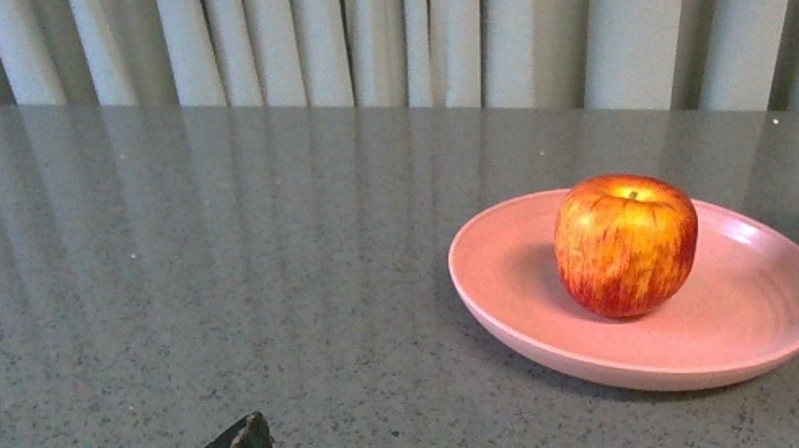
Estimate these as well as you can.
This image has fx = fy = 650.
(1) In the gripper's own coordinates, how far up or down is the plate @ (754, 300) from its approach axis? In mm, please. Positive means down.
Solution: 110
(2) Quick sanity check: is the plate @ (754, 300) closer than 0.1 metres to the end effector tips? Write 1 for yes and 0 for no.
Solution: 0
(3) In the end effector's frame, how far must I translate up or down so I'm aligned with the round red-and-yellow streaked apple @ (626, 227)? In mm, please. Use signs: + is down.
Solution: 55
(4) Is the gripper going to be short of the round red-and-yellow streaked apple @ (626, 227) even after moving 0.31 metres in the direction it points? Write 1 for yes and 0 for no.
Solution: 0
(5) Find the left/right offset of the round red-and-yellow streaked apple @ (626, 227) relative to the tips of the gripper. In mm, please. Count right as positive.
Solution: 59
